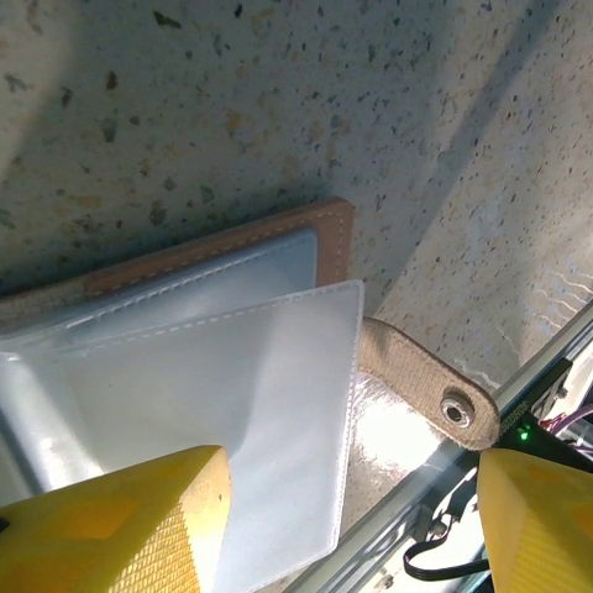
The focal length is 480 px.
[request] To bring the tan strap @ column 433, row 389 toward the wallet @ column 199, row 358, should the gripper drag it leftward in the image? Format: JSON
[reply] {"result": "yes"}
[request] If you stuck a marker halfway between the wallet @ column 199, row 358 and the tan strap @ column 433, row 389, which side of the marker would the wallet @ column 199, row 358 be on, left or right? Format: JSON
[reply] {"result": "left"}
